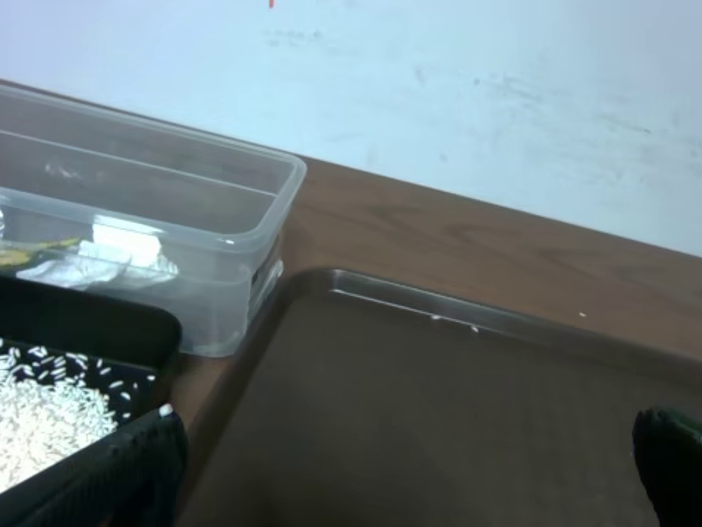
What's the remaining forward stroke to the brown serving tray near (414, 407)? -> Counting only the direction the gripper points, the brown serving tray is ahead of the jaw tips by 16.7 cm.
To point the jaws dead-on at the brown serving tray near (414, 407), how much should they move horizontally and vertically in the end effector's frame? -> In the gripper's own frame, pointing the fingers straight at the brown serving tray near (414, 407) calls for a shift of 0.1 cm right and 14.8 cm down.
